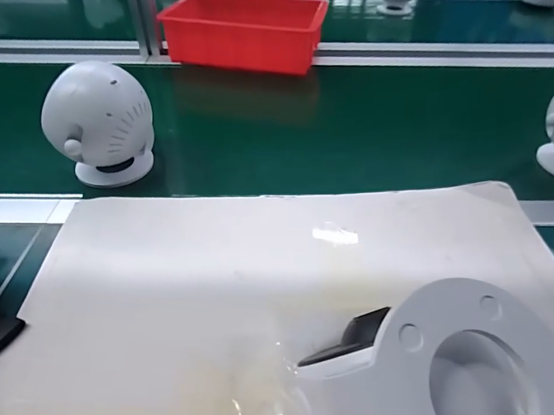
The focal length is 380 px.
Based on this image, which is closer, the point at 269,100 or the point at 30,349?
the point at 30,349

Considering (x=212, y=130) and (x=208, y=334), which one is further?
(x=212, y=130)

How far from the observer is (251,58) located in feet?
2.23

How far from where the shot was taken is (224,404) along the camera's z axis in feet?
0.90

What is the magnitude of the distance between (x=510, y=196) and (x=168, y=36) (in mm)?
609

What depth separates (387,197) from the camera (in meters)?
0.43

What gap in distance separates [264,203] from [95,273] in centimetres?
18.6

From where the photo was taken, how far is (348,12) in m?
1.00

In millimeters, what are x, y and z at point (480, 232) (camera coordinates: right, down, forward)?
(210, 26, 392)

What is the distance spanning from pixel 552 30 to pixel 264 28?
36.87 inches

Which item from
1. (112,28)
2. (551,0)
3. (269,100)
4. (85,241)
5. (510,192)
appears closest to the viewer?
(85,241)

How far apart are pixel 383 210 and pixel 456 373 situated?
256mm

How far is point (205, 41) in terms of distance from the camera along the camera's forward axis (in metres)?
0.66

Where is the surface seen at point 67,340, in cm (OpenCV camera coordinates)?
(-17.3, 11.0, 31.3)

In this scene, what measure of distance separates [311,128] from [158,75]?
357 millimetres

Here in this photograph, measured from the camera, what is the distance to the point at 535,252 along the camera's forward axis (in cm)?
37.5

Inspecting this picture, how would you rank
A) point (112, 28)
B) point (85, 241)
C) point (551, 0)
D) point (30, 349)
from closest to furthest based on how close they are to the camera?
point (30, 349), point (85, 241), point (551, 0), point (112, 28)

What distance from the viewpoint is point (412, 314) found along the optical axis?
0.16 metres

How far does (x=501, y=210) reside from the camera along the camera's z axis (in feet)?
1.35

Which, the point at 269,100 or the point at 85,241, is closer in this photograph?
the point at 85,241

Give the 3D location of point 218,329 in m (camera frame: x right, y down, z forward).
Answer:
(-0.051, 0.107, 0.331)

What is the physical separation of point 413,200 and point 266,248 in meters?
0.18

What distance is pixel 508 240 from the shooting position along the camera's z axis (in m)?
0.39
